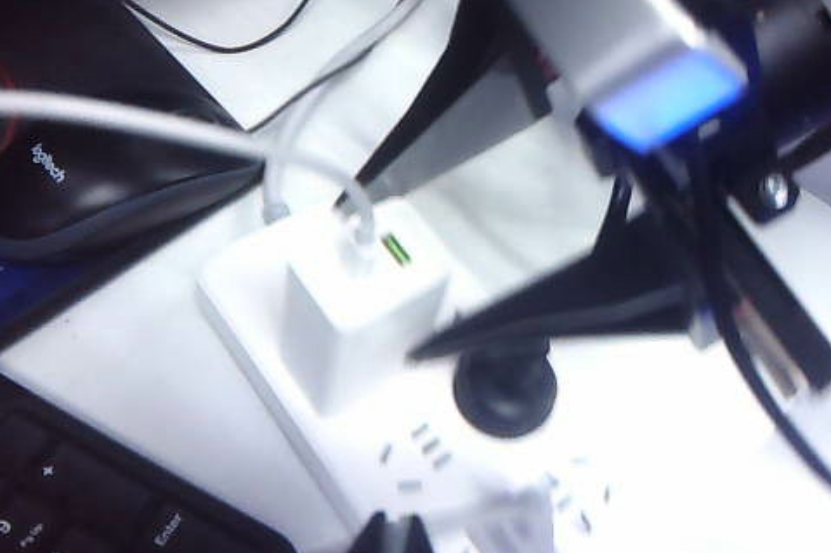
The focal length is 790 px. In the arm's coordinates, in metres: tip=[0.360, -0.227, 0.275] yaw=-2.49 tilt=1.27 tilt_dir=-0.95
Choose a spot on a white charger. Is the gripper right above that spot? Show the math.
White charger: pixel (358, 302)
Where the gripper would land: below the picture
Error right in the picture ≈ -0.015 m
Error up in the picture ≈ 0.106 m
Picture right, in the arm's axes = (cos(yaw), sin(yaw)) = (cos(-2.49), sin(-2.49)) = (-0.795, -0.606)
Picture up, in the arm's axes = (-sin(yaw), cos(yaw)) = (0.606, -0.795)
Move = error right × picture right + error up × picture up = -0.015 × (-0.795, -0.606) + 0.106 × (0.606, -0.795) = (0.076, -0.075) m
Target = tip + move = (0.360, -0.227) + (0.076, -0.075) = (0.436, -0.302) m
Length of the move = √(0.076² + (-0.075)²) = 0.107 m
Lined up (within 0.02 m)? 0.107 ≥ 0.02, so no
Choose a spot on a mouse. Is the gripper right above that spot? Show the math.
Mouse: pixel (96, 193)
Where the gripper would land: below the picture
Error right in the picture ≈ -0.119 m
Error up in the picture ≈ 0.169 m
Picture right, in the arm's axes = (cos(yaw), sin(yaw)) = (cos(-2.49), sin(-2.49)) = (-0.795, -0.606)
Picture up, in the arm's axes = (-sin(yaw), cos(yaw)) = (0.606, -0.795)
Move = error right × picture right + error up × picture up = -0.119 × (-0.795, -0.606) + 0.169 × (0.606, -0.795) = (0.197, -0.062) m
Target = tip + move = (0.360, -0.227) + (0.197, -0.062) = (0.557, -0.289) m
Length of the move = √(0.197² + (-0.062)²) = 0.207 m
Lined up (within 0.02 m)? 0.207 ≥ 0.02, so no
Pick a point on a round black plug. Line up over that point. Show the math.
Round black plug: pixel (505, 392)
Where the gripper would land: below the picture
Error right in the picture ≈ 0.039 m
Error up in the picture ≈ 0.107 m
Picture right, in the arm's axes = (cos(yaw), sin(yaw)) = (cos(-2.49), sin(-2.49)) = (-0.795, -0.606)
Picture up, in the arm's axes = (-sin(yaw), cos(yaw)) = (0.606, -0.795)
Move = error right × picture right + error up × picture up = 0.039 × (-0.795, -0.606) + 0.107 × (0.606, -0.795) = (0.034, -0.109) m
Target = tip + move = (0.360, -0.227) + (0.034, -0.109) = (0.394, -0.336) m
Length of the move = √(0.034² + (-0.109)²) = 0.114 m
Lined up before the move (within 0.02 m)? 0.114 ≥ 0.02, so no
